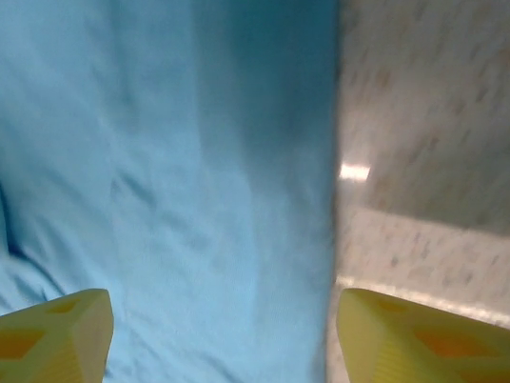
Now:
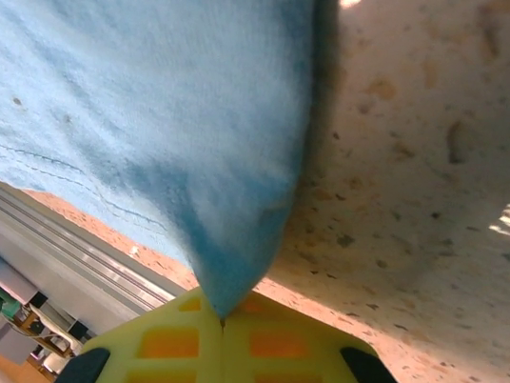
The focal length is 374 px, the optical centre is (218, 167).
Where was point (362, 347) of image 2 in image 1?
on the gripper
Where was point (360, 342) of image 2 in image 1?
on the gripper
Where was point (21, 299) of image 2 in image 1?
out of view
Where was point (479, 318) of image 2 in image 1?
out of view
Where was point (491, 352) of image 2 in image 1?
out of view
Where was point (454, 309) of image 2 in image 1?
out of view
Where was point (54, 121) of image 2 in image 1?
out of view
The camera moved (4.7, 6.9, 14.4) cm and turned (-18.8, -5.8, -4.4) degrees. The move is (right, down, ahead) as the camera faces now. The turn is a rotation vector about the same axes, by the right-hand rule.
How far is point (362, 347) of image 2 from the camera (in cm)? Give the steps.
Same point in image 1: it moves with the camera, so can't triangulate
Estimated depth ≈ 6.2 cm
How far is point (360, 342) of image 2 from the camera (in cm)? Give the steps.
Same point in image 1: it moves with the camera, so can't triangulate
Estimated depth ≈ 6.4 cm
